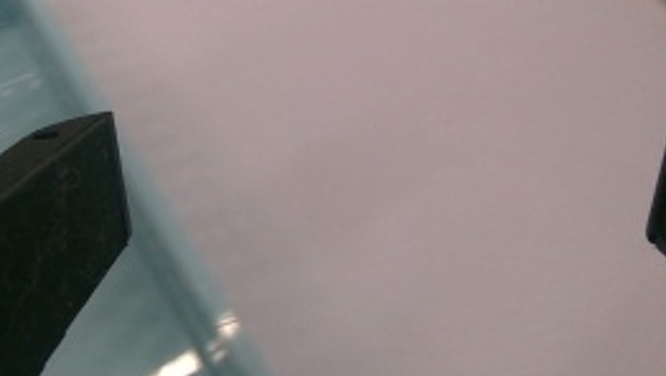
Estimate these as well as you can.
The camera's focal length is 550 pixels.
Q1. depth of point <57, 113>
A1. ~26.1 cm.

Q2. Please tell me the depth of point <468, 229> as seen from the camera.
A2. ~25.7 cm.

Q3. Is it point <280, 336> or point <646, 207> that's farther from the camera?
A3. Point <646, 207>.

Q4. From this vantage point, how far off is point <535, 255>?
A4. ~25.5 cm.

